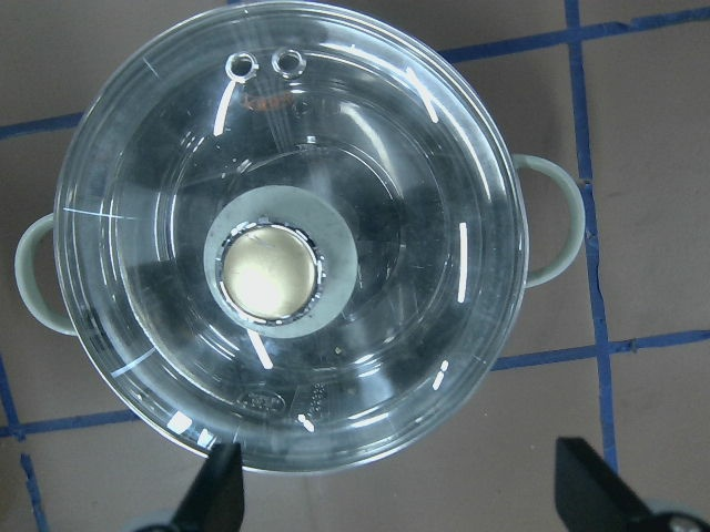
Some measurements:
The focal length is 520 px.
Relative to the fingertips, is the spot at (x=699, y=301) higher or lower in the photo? higher
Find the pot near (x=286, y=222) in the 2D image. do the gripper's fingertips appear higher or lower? lower
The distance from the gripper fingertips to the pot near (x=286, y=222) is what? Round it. 4 inches
